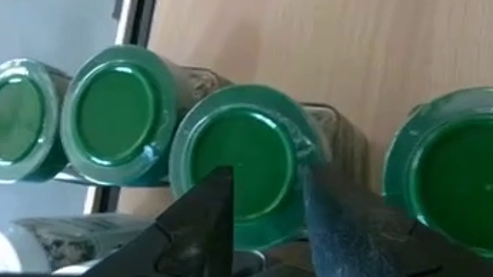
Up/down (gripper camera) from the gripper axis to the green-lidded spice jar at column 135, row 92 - Up.
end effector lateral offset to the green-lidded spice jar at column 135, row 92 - 38 millimeters to the left.
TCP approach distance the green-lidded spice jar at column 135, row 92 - 36 millimeters.
